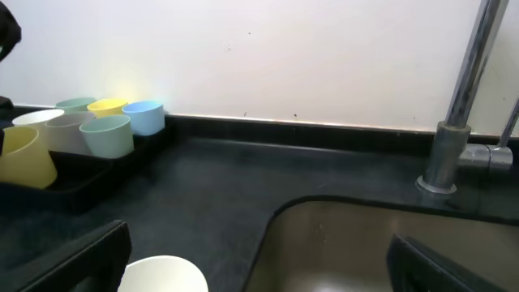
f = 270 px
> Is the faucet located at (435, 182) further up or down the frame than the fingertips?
up
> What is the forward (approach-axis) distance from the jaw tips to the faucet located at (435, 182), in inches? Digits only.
9.6
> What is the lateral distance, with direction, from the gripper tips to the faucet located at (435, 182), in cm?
24.3 to the right
